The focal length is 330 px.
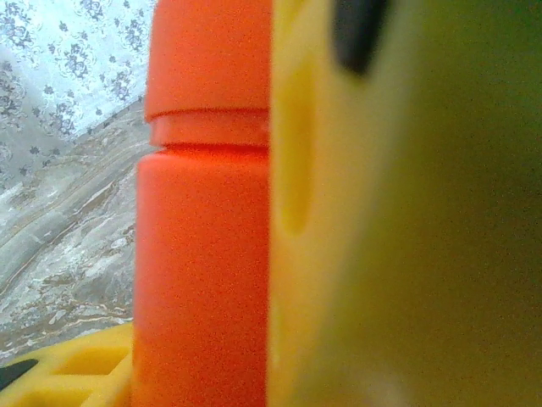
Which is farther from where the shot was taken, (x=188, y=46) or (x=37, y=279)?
(x=37, y=279)

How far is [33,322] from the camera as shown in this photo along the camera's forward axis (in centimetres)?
31.4

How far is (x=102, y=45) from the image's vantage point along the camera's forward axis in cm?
50.6

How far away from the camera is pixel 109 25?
506 millimetres

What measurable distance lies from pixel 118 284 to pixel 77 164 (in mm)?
224

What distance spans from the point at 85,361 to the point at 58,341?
30.1 cm

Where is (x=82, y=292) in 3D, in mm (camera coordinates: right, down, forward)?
(-197, 90, 337)

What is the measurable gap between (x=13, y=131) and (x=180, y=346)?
0.52 meters

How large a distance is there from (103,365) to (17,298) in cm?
35.0

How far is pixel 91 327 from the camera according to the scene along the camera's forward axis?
12.30 inches

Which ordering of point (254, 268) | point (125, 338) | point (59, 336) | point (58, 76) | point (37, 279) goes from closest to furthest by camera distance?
point (254, 268) < point (125, 338) < point (59, 336) < point (37, 279) < point (58, 76)

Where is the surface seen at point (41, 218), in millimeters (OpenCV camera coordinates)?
(-286, 17, 403)

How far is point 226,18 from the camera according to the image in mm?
50

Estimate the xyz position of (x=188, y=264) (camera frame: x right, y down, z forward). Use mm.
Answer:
(-13, 9, 52)

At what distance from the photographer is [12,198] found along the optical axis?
42.4 centimetres

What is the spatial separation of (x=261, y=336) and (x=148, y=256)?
0.02 meters

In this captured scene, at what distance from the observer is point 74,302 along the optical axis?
32.9cm

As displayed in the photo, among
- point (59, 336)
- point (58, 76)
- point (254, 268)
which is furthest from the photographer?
point (58, 76)

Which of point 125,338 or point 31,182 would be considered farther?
point 31,182

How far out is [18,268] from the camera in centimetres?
35.4

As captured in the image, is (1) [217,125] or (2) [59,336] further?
(2) [59,336]

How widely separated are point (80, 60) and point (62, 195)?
0.682 feet

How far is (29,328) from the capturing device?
31.0 centimetres
